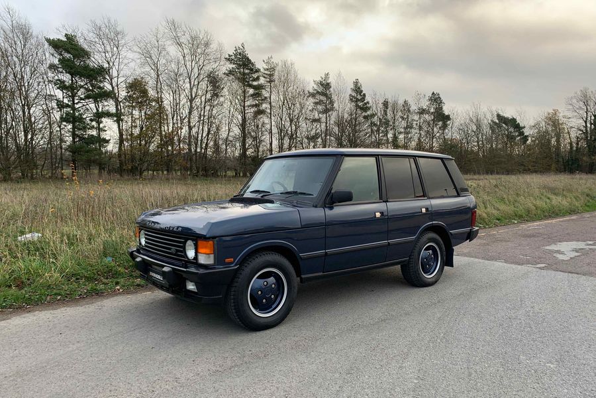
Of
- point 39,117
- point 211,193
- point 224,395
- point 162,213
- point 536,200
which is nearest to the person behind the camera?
point 224,395

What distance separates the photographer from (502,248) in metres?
8.11

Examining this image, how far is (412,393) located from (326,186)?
2.34 metres

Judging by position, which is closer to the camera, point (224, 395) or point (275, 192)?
point (224, 395)

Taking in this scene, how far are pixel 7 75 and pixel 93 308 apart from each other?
3537cm

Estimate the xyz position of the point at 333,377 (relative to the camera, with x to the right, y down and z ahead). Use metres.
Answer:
(0.28, 1.40, 2.90)

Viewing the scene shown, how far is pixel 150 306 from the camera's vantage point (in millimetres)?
4555

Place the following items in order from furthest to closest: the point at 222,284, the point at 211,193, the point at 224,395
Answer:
the point at 211,193 > the point at 222,284 > the point at 224,395

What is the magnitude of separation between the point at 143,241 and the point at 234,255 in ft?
4.58

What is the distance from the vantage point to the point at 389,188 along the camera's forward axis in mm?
4980

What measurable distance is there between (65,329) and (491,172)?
2702 cm

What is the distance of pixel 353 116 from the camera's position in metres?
47.3

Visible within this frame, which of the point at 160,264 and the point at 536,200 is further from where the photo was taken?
the point at 536,200

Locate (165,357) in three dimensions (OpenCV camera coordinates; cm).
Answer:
(-117, 140, 325)

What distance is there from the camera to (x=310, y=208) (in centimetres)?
416

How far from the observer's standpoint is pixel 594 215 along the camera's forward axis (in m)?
14.4

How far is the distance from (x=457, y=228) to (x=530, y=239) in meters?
4.71

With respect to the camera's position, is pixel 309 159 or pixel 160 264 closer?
pixel 160 264

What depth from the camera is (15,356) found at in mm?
3297

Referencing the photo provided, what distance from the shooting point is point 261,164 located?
18.1 feet

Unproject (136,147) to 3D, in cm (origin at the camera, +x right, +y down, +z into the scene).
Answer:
(-1767, -560, 4025)

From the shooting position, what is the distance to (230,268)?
11.5ft

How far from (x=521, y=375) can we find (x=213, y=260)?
8.96 ft
